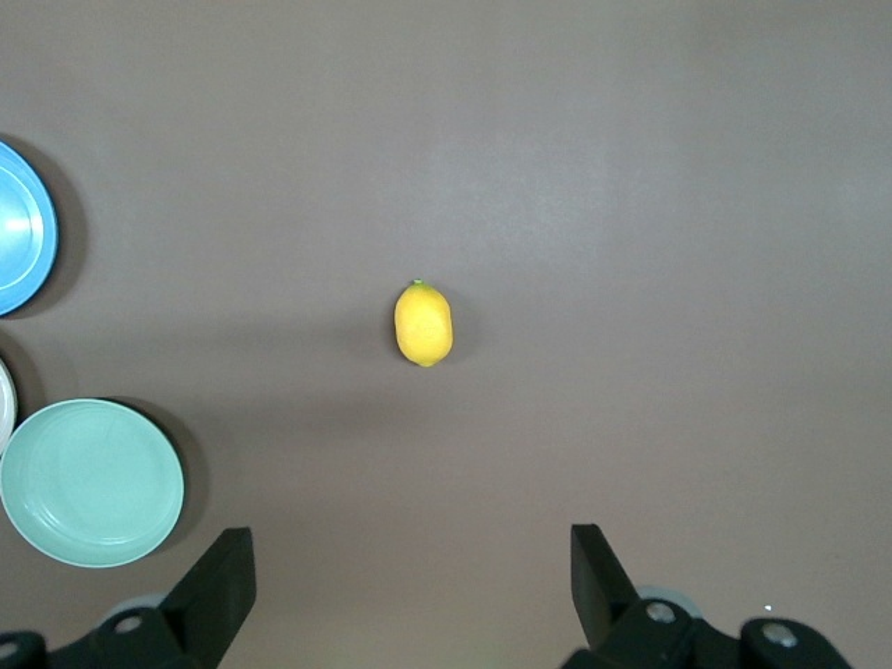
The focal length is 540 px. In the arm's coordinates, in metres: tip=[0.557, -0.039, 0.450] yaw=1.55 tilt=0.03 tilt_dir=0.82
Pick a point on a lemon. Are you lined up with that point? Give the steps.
Lemon: at (423, 317)
Spot straight below the gripper: (426, 343)
Offset right in the image ~ -0.004 m
Offset up in the image ~ 0.027 m
Image right, in the arm's axes = (cos(yaw), sin(yaw)) = (cos(1.55), sin(1.55)) = (0.021, 1.000)
Image up, in the arm's axes = (-sin(yaw), cos(yaw)) = (-1.000, 0.021)
Move = offset right * image right + offset up * image up = -0.004 * (0.021, 1.000) + 0.027 * (-1.000, 0.021) = (-0.027, -0.003) m
New position = tip + move = (0.557, -0.039) + (-0.027, -0.003) = (0.530, -0.042) m
Distance to move = sqrt((-0.027)**2 + (-0.003)**2) = 0.027 m
Lined up (within 0.02 m)? 0.027 >= 0.02, so no
